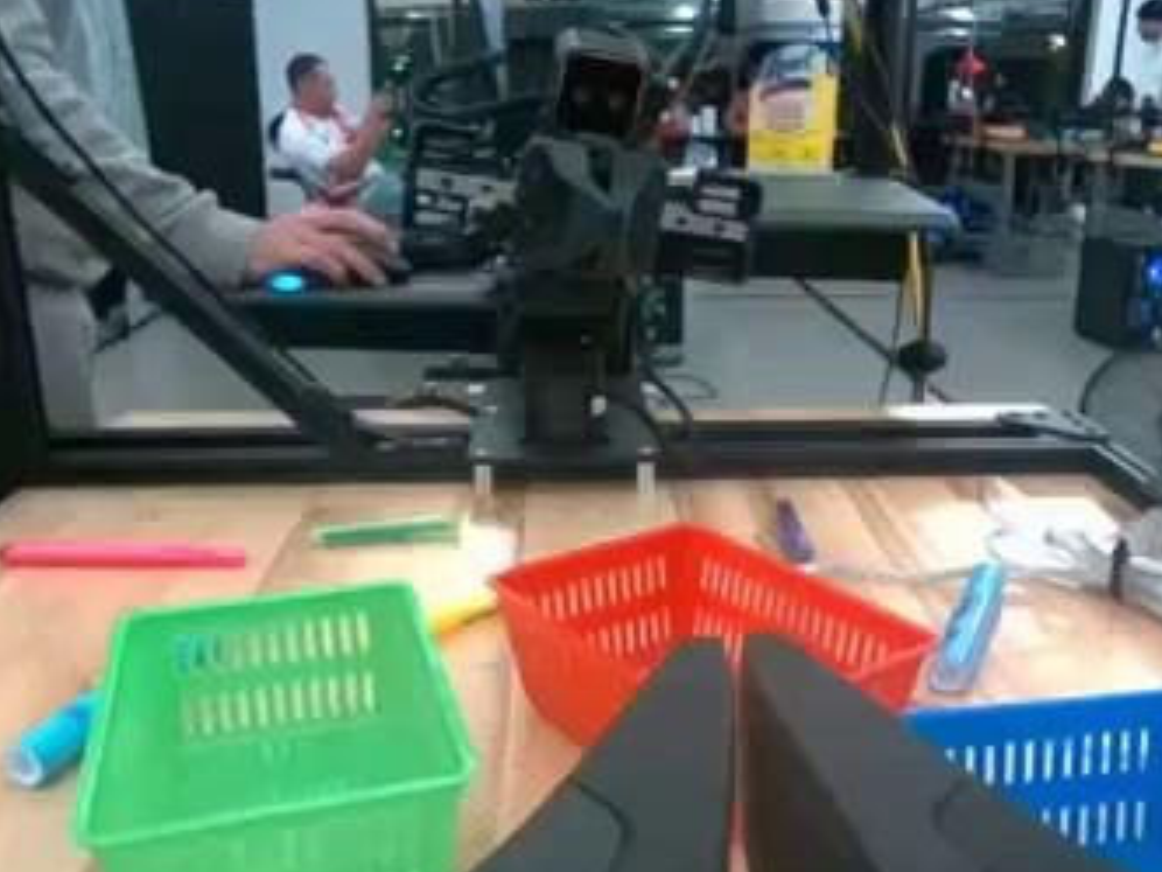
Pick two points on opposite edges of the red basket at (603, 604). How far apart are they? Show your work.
Real span ~ 14.5 cm
Edge pixels: (516, 648), (878, 607)
Span in the image = sqrt((878 - 516)**2 + (648 - 607)**2) = 364 px
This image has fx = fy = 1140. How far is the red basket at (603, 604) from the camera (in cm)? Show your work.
Depth = focal length * real span / span in the image = 1140 * 14.5 / 364 = 45.4 cm
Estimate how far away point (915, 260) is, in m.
1.068
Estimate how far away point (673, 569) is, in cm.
52.1
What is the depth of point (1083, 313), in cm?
532.0
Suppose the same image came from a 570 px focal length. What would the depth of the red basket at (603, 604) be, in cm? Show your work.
Depth = focal length * real span / span in the image = 570 * 14.5 / 364 = 22.7 cm
